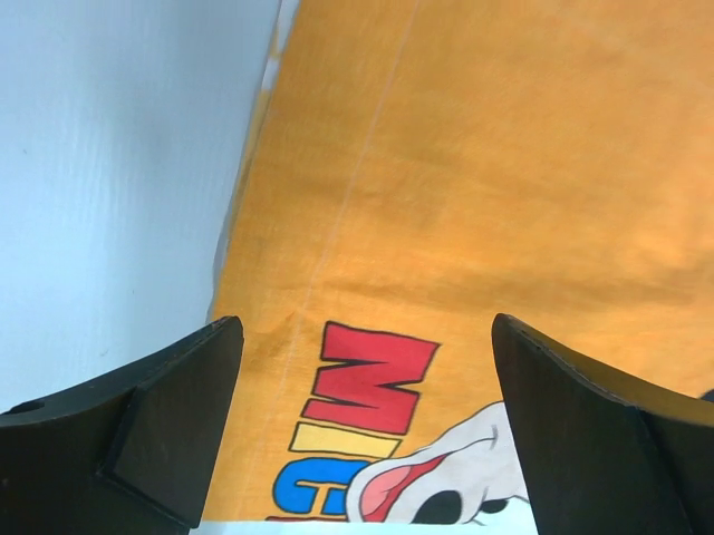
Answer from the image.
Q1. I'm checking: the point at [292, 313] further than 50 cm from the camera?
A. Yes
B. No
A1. B.

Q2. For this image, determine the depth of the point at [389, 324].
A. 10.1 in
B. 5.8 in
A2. A.

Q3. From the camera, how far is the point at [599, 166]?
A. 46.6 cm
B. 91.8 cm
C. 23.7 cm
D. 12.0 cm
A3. C.

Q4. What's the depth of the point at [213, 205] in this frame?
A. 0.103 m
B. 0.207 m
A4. B.

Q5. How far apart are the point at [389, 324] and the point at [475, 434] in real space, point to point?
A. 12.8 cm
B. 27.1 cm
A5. A.

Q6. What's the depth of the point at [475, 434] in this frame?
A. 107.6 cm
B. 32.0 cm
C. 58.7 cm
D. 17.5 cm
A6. B.

